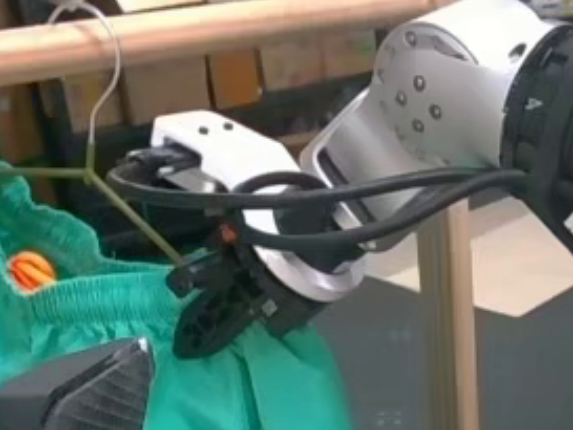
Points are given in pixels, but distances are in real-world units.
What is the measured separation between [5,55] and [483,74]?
0.240m

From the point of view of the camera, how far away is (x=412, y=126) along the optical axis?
1.084 ft

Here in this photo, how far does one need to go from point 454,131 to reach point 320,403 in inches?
7.00

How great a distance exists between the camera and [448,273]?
0.548 metres

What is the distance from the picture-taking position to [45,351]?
1.421 feet

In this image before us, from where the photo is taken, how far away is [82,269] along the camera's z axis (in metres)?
0.455

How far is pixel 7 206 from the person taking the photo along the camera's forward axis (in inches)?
17.94

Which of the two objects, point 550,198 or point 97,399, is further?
point 550,198

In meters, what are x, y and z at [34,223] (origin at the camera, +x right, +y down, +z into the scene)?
(-0.134, 0.005, 0.459)

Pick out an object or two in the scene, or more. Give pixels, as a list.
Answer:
- thin olive-gold wire hanger [91,175]

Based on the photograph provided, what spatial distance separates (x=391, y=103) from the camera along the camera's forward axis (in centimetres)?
33.4

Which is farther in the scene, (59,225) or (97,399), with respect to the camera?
(59,225)

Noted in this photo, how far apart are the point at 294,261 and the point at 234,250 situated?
0.100 ft

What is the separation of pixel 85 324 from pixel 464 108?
0.765 ft

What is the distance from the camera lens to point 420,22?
30.9 centimetres

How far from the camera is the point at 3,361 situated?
17.05 inches

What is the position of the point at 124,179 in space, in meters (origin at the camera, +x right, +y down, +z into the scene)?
(-0.070, -0.015, 0.375)
